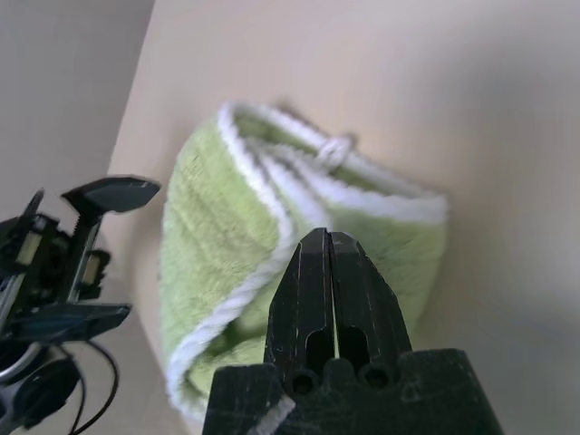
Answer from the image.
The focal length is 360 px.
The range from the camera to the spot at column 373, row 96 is 21.5 cm.
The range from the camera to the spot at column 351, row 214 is 14.2 cm.
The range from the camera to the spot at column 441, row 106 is 18.1 cm.
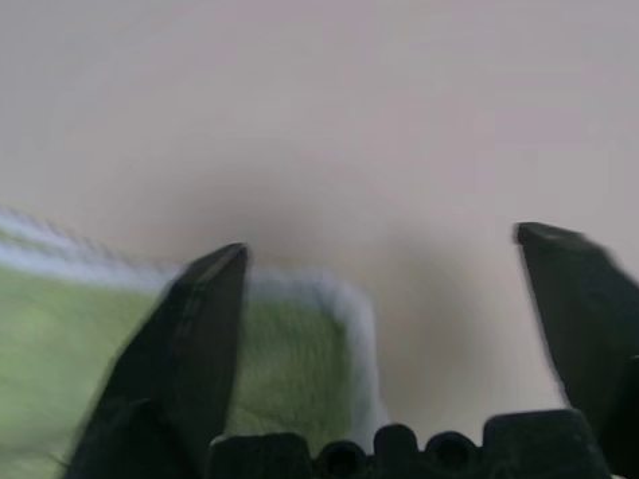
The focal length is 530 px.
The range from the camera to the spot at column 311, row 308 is 17.6 cm.
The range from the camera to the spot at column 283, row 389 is 16.5 cm.
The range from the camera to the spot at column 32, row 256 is 18.2 cm.
